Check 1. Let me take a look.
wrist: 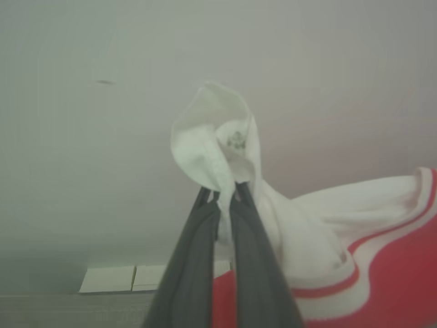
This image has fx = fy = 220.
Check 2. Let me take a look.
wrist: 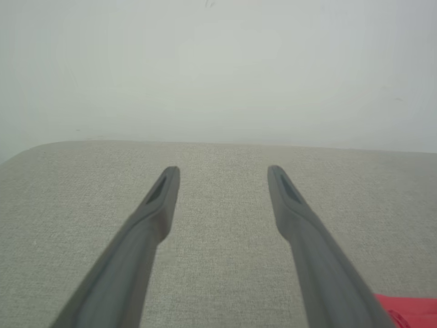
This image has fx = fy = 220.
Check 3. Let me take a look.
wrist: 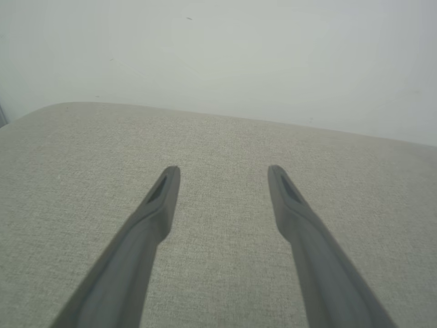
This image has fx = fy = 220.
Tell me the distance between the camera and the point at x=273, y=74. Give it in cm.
59.0 centimetres
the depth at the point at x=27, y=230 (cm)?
21.4 centimetres
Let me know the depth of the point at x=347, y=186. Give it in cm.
29.2 centimetres
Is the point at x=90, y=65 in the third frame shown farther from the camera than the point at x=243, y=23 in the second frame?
Yes
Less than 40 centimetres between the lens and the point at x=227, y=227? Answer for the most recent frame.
Yes
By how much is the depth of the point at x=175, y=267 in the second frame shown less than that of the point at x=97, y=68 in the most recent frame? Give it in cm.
39.9 centimetres
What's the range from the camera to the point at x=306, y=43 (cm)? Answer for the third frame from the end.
20.2 centimetres
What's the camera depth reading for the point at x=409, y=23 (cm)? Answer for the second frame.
48.7 centimetres
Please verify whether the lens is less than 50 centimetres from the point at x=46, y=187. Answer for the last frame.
Yes
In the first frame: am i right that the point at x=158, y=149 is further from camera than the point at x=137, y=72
Yes
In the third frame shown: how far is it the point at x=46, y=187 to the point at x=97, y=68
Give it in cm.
50.6 centimetres
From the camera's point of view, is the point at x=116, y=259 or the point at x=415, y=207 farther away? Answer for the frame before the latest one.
The point at x=415, y=207
